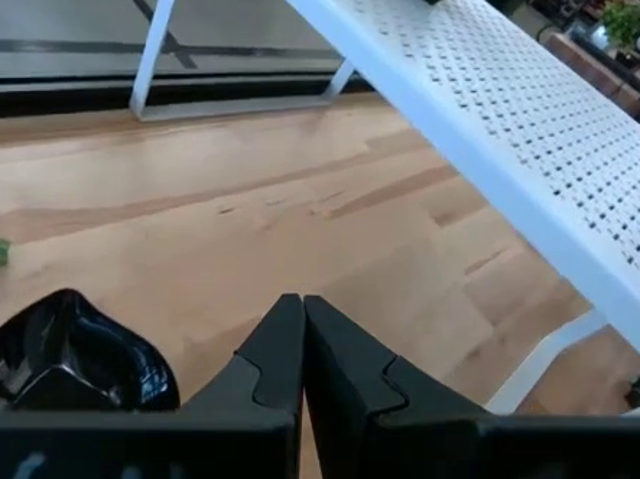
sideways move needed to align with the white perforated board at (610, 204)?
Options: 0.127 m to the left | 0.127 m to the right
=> 0.127 m to the right
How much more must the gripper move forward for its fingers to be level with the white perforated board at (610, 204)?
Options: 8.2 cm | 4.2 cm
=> 8.2 cm
